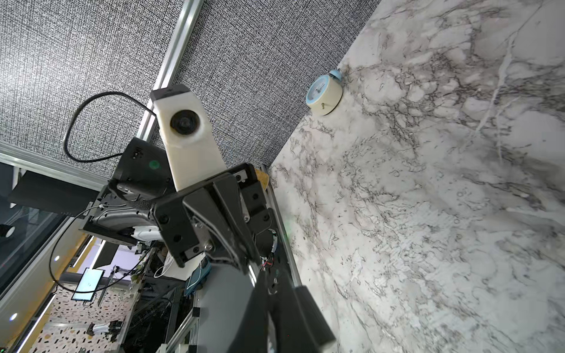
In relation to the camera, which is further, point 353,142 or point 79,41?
point 79,41

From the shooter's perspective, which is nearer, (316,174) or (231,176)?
(231,176)

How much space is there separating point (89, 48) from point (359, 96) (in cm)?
66.1

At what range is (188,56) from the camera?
0.542 metres

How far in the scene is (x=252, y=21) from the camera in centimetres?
53.3

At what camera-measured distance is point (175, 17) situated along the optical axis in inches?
19.42

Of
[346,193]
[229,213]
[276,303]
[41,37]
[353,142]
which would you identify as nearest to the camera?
[276,303]

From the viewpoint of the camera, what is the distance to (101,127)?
578 millimetres

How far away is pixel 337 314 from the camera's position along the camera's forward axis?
0.992 feet

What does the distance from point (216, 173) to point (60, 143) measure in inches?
27.06

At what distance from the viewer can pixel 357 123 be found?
0.417 metres

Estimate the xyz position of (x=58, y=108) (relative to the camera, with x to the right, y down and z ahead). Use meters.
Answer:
(-0.584, -0.155, 0.533)

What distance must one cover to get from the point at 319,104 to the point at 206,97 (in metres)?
0.342

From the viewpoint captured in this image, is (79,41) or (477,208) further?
(79,41)

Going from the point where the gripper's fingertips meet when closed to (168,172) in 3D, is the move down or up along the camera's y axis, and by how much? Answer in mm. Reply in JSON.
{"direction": "up", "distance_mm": 47}

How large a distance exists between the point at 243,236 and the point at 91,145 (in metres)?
0.714

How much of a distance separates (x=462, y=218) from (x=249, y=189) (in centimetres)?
24.4

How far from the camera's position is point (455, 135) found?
261 mm

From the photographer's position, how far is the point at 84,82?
51.8cm

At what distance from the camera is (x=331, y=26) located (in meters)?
0.581

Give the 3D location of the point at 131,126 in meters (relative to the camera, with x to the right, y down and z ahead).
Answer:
(-0.431, -0.120, 0.594)

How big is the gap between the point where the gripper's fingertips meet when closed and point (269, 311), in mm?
23

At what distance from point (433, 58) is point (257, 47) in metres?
0.423

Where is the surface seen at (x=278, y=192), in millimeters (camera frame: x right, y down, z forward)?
(12, 64, 579)

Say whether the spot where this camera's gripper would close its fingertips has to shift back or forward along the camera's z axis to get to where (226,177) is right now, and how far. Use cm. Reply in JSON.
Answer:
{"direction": "forward", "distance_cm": 8.6}

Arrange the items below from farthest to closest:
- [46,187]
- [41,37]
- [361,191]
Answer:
[46,187], [41,37], [361,191]

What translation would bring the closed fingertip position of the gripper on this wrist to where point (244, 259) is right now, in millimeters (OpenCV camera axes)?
(-18, 2, 29)
